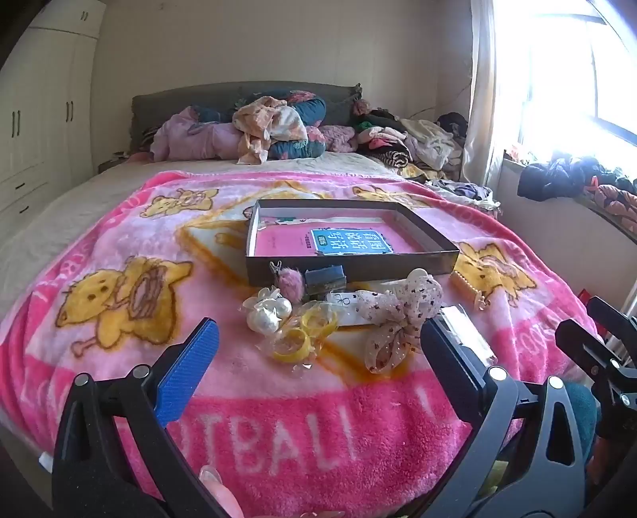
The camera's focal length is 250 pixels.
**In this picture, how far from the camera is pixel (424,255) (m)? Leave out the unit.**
0.308

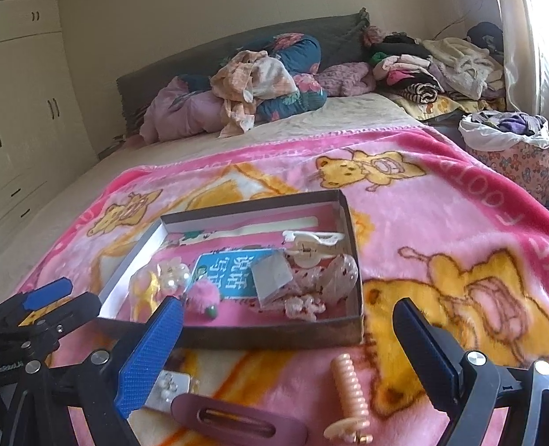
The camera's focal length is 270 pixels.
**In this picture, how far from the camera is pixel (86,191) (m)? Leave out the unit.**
1.041

